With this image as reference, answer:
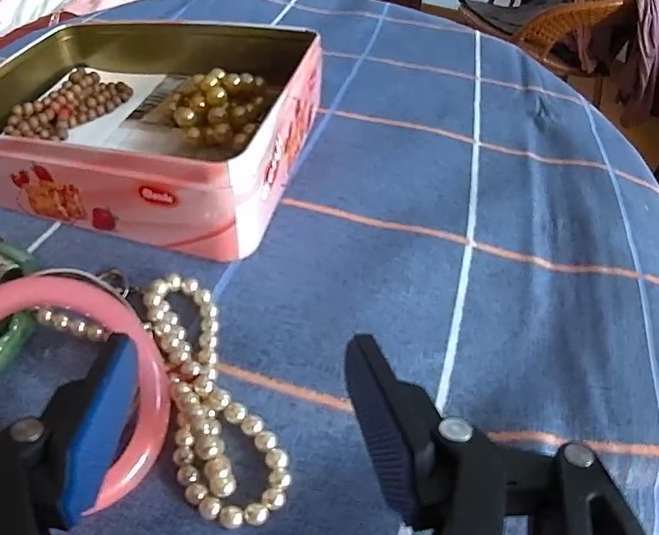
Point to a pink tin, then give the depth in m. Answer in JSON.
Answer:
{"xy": [133, 189], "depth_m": 0.156}

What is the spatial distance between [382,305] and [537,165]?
14.1 centimetres

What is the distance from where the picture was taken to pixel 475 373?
152 millimetres

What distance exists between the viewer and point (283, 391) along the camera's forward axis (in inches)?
5.62

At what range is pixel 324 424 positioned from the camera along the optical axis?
136 millimetres

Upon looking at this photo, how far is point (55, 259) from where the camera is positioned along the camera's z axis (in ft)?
0.550

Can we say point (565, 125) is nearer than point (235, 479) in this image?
No

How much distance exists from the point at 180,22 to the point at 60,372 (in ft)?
0.739

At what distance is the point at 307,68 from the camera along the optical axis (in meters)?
0.206

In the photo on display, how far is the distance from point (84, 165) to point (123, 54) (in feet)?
0.549

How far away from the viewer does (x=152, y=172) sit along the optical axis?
0.150 m

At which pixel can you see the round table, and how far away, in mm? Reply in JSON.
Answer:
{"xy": [505, 244], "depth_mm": 194}

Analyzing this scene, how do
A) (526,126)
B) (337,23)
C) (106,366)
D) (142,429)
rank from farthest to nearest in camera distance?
1. (337,23)
2. (526,126)
3. (142,429)
4. (106,366)

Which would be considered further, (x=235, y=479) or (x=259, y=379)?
(x=259, y=379)

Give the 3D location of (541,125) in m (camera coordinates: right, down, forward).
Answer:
(0.146, -0.090, 0.266)

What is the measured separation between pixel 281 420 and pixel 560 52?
3.688ft

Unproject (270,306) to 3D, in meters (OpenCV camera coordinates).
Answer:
(-0.022, 0.015, 0.165)

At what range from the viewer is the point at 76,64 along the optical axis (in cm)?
27.4

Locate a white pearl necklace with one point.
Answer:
(210, 412)

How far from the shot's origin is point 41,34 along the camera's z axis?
32.7 centimetres
